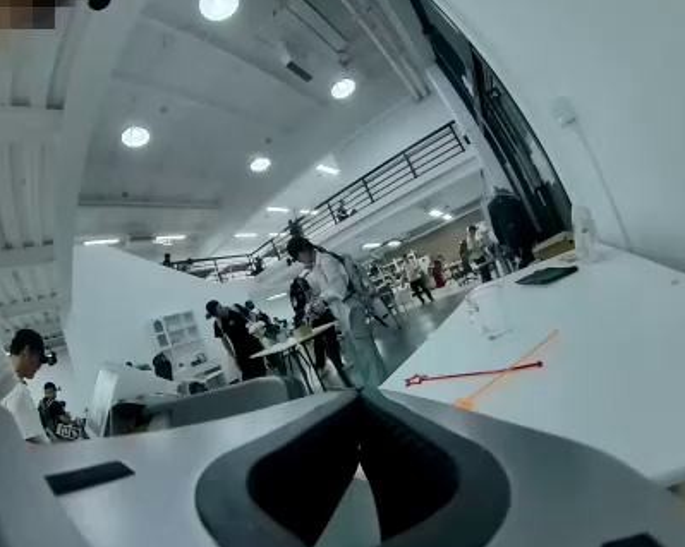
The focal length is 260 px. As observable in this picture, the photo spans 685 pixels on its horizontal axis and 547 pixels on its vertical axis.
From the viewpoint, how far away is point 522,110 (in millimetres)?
961

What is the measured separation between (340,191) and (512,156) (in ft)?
12.416

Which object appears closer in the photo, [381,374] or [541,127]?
[541,127]

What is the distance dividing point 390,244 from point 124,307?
5399mm

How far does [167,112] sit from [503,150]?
18.282ft

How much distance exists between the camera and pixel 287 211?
6408mm

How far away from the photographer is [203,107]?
3935 mm

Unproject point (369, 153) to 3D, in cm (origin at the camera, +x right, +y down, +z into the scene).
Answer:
(60.4, -273.0, 551.4)

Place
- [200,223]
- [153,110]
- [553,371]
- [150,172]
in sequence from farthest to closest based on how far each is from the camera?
[200,223]
[150,172]
[153,110]
[553,371]

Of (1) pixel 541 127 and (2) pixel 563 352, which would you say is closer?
(2) pixel 563 352

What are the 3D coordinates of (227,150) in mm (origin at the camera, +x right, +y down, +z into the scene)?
(-2496, -2620, 5017)

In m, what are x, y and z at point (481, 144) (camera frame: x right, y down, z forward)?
(2.358, -2.200, 3.775)

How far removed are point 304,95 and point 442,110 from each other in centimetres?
286.9

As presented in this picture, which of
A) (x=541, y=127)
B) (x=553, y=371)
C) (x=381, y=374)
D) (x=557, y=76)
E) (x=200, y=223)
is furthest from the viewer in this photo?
(x=200, y=223)

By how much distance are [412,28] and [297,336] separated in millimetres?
4810

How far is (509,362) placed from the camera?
359 mm

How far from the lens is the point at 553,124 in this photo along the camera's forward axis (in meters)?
0.749

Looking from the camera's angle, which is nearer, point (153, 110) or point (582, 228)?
point (582, 228)

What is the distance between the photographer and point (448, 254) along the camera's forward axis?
5.242m

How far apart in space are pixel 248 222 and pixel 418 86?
5.071 metres

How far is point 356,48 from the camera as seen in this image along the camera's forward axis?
376.5cm

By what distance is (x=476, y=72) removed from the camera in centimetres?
204.4

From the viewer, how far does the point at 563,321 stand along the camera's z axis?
38.3 centimetres
